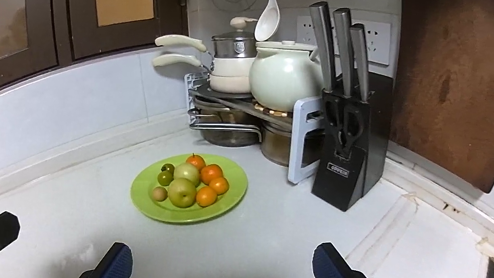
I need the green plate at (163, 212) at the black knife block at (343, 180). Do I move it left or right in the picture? Right.
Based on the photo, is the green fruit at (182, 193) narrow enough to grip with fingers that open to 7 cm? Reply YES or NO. YES.
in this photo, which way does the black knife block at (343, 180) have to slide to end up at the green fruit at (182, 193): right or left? Left.
